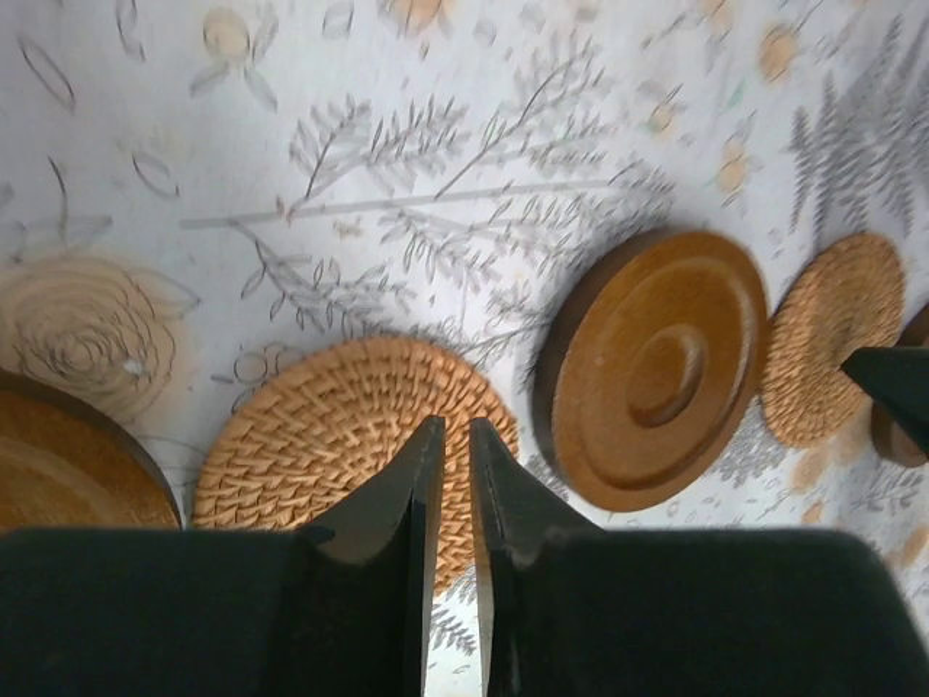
Question: What forward advance puts the fingertips level with the woven coaster at 844,305, in inches? No need to be exact.
Answer: 4 in

Question: How much do the fingers need to go left or right to get in line with the woven coaster at 844,305, in inches? No need to be exact.
Answer: 7 in right

